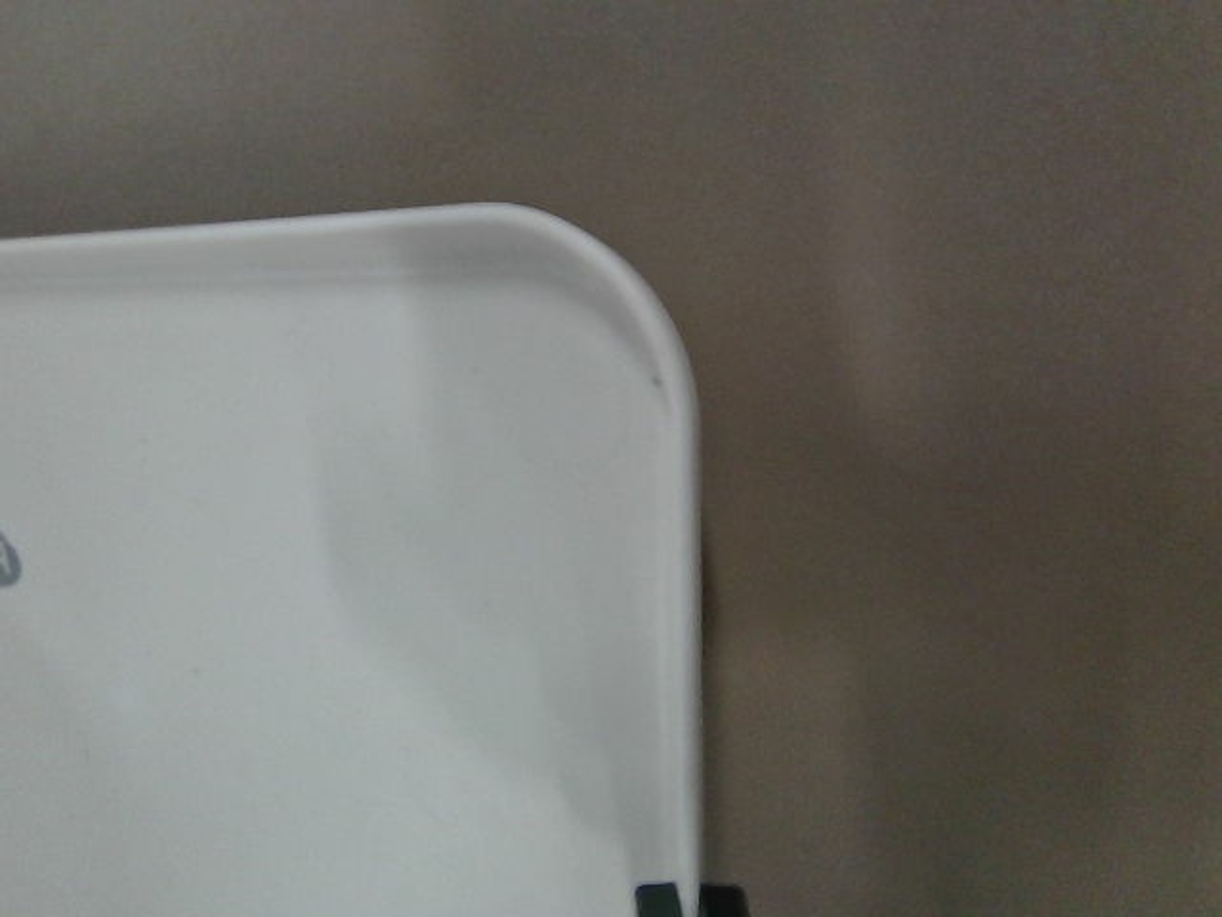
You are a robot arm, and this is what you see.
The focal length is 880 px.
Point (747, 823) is 0 mm above the table.
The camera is 192 mm above the table.
